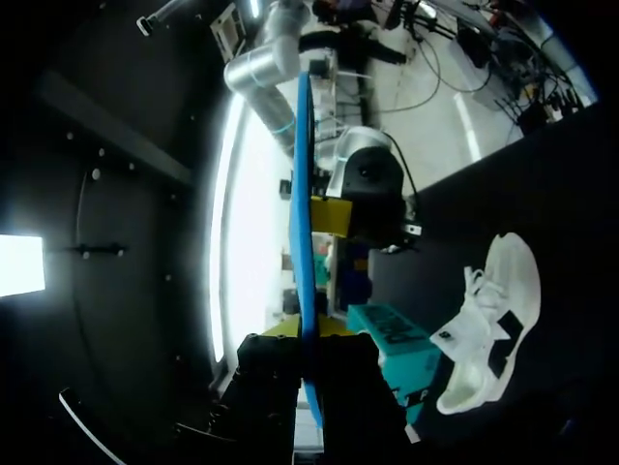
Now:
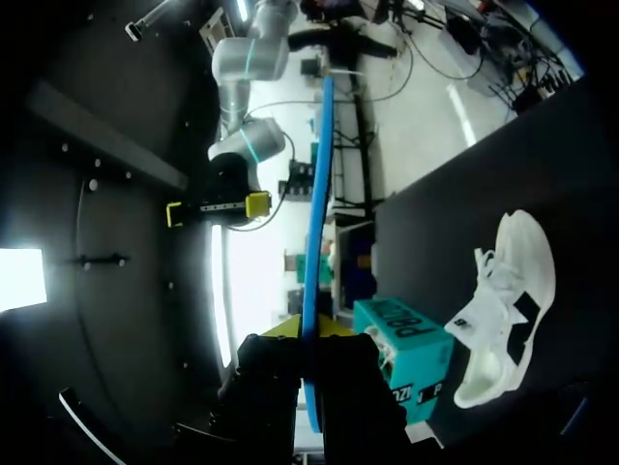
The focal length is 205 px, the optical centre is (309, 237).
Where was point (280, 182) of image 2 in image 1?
[282, 181]
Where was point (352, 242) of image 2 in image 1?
[350, 245]
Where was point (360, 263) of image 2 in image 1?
[357, 267]
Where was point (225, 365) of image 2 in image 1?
[217, 360]
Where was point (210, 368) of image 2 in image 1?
[202, 363]
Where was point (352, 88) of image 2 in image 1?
[359, 91]
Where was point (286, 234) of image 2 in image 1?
[285, 234]
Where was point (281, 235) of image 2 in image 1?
[280, 234]
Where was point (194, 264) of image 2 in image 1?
[192, 259]
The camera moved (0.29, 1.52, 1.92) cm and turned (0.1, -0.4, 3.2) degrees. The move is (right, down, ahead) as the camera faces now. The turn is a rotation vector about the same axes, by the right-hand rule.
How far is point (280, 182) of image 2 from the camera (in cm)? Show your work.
Same point in image 1: (282, 181)
Lens distortion: small
Corrected for the turn = (282, 181) rotated by (-0.1, 0.4, -3.2) degrees = (280, 183)
Disparity in y = 183 - 182 = 1 px, too small to triangulate
Depth ≈ 280.4 cm
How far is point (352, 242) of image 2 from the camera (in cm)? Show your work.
Same point in image 1: (350, 245)
Lens distortion: small
Corrected for the turn = (350, 245) rotated by (-0.1, 0.4, -3.2) degrees = (352, 243)
Disparity in y = 243 - 242 = 1 px, too small to triangulate
Depth ≈ 279.1 cm
